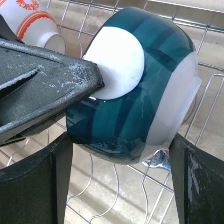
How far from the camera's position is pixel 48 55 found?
108mm

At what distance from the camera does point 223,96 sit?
0.725ft

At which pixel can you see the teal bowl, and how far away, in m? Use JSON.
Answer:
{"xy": [132, 121], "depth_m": 0.108}

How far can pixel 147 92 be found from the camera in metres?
0.105

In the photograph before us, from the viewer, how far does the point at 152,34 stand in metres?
0.111

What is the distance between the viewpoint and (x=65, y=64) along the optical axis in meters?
0.106

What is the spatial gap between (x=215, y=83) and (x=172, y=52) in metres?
0.146

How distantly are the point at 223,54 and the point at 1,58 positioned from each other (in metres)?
0.222

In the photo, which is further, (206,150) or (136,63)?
(206,150)

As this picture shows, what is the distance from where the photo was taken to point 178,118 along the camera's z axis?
0.388 ft

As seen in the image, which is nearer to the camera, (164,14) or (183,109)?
(183,109)

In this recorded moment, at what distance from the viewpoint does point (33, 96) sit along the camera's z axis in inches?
4.51

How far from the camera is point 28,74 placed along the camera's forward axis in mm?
113

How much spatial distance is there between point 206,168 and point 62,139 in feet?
0.276

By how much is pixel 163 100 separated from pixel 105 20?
24.2 centimetres

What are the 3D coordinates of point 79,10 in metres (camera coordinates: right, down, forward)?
(-0.052, -0.165, 0.332)

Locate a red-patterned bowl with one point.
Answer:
[32,19]

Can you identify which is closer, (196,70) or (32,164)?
(32,164)

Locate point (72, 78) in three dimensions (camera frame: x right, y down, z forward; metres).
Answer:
(-0.020, -0.017, 0.106)
